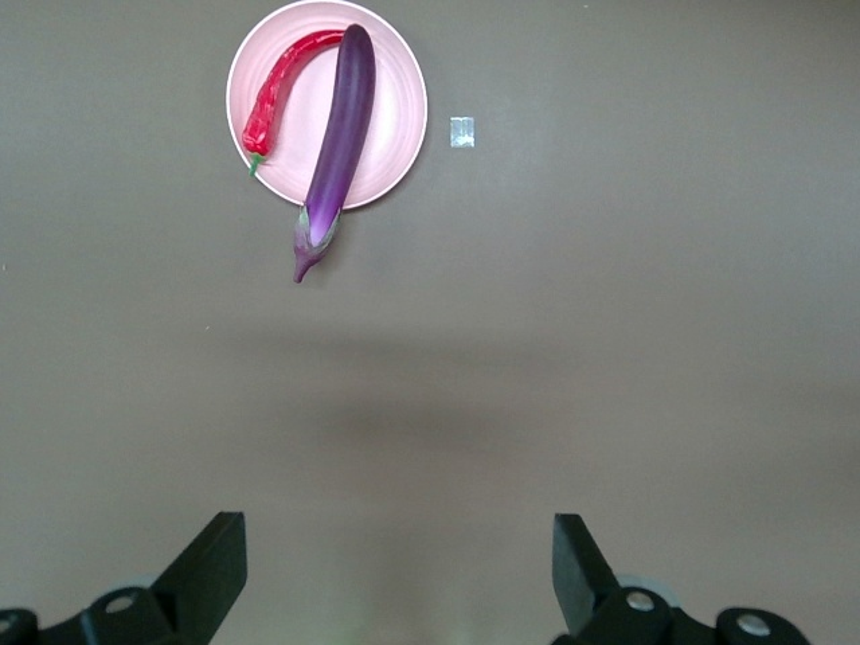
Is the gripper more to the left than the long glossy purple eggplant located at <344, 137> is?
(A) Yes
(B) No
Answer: B
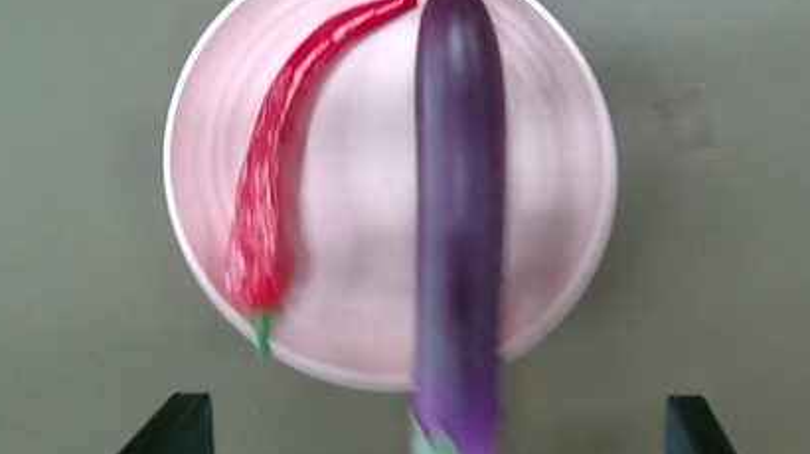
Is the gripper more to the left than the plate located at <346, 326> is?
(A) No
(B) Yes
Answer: A
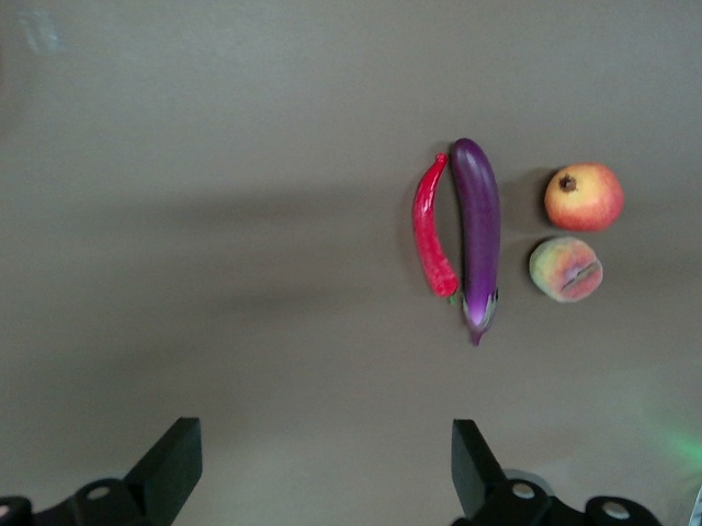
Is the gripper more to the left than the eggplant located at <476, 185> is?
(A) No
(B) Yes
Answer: B
